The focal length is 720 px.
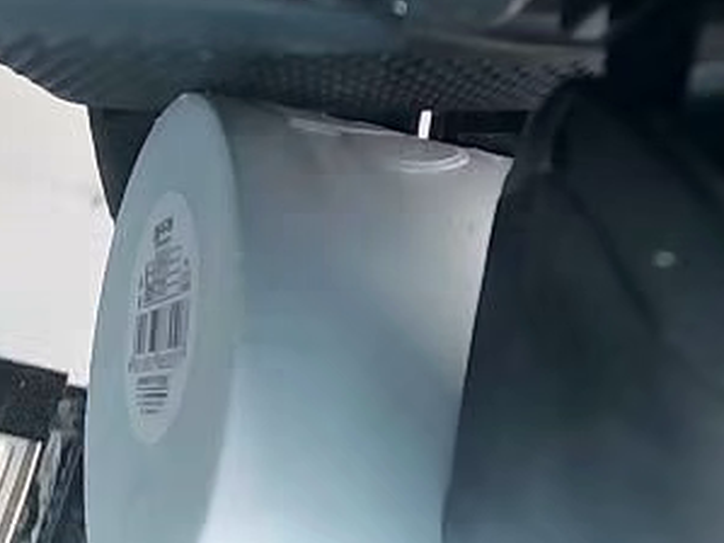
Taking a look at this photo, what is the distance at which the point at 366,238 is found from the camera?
0.260 ft

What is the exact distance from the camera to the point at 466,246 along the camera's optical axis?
0.273ft

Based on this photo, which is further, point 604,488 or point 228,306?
point 228,306

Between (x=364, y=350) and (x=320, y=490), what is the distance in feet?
0.048

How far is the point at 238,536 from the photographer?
69 millimetres

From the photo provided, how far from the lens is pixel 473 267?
81 millimetres

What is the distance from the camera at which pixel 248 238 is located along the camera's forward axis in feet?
0.246

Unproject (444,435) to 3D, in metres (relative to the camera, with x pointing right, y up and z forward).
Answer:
(0.008, -0.017, 0.075)

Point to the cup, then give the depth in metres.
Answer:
[284,376], 0.071 metres

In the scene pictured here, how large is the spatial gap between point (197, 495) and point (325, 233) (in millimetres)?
30

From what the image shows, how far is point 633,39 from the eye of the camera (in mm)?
52

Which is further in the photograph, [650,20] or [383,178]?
[383,178]

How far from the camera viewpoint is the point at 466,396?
0.221 ft

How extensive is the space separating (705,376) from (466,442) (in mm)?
26

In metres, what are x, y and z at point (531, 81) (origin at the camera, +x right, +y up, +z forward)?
(0.018, 0.021, 0.081)

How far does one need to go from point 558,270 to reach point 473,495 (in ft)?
0.076

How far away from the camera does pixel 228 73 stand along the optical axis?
0.083 meters
